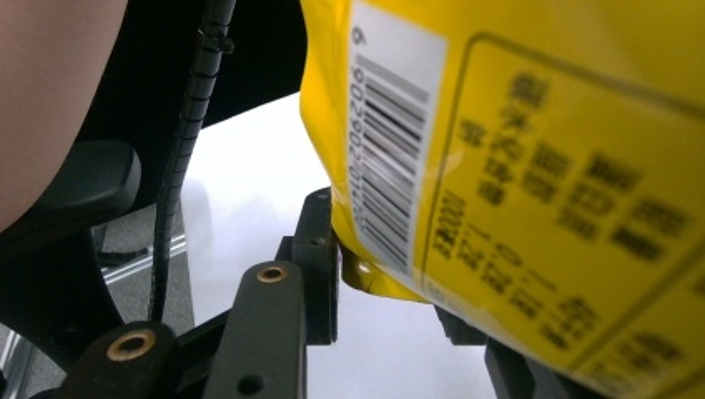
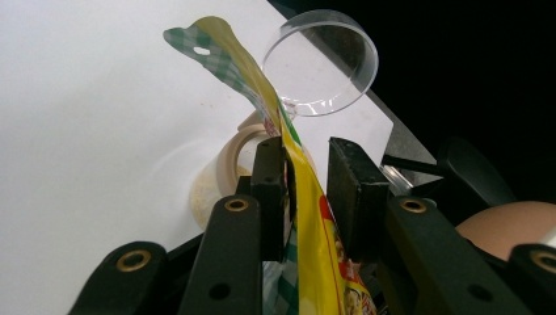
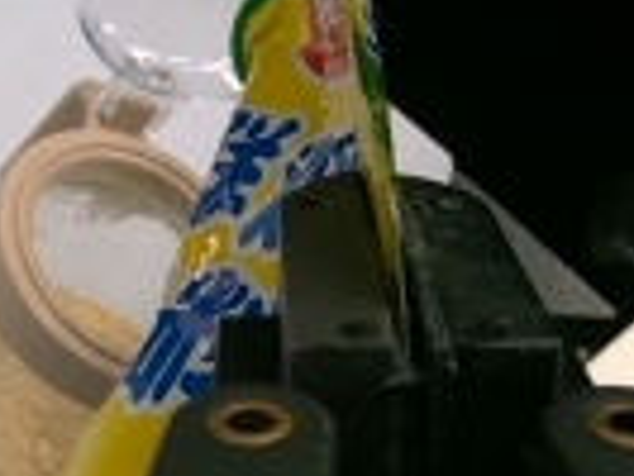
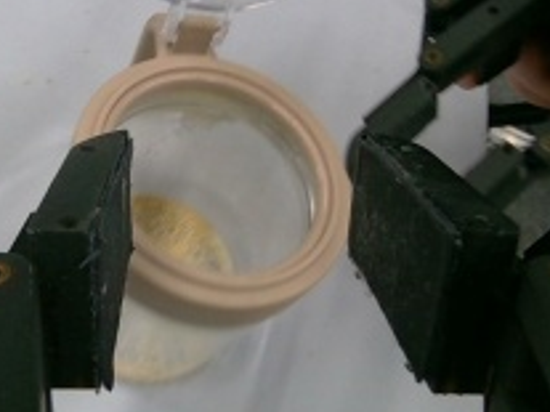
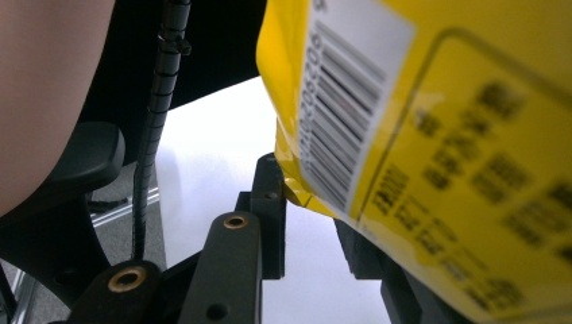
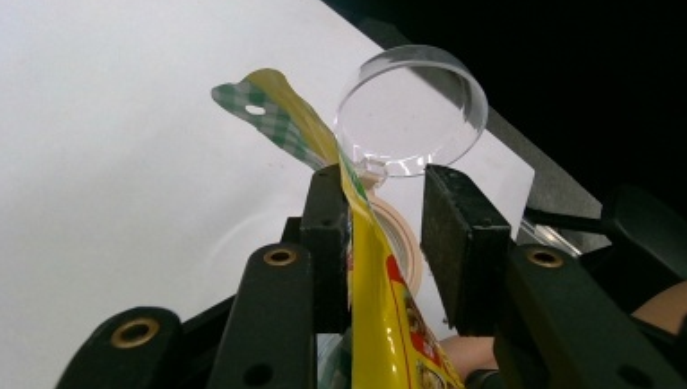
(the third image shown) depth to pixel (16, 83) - 40.8cm
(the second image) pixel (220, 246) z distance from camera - 6.0cm
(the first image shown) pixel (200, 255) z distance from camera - 26.7cm
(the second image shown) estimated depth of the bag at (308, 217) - 8.6cm
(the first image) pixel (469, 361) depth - 17.9cm
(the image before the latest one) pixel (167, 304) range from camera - 6.5cm
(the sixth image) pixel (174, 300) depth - 25.9cm
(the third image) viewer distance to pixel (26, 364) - 24.9cm
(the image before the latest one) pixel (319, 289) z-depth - 19.8cm
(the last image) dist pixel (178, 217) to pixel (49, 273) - 8.1cm
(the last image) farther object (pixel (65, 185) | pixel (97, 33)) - Pixel (97, 33)
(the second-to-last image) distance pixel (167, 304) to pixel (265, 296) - 15.0cm
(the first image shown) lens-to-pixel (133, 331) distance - 6.4cm
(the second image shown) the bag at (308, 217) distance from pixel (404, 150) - 164.9cm
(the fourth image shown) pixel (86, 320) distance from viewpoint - 7.5cm
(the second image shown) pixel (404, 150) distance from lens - 158.0cm
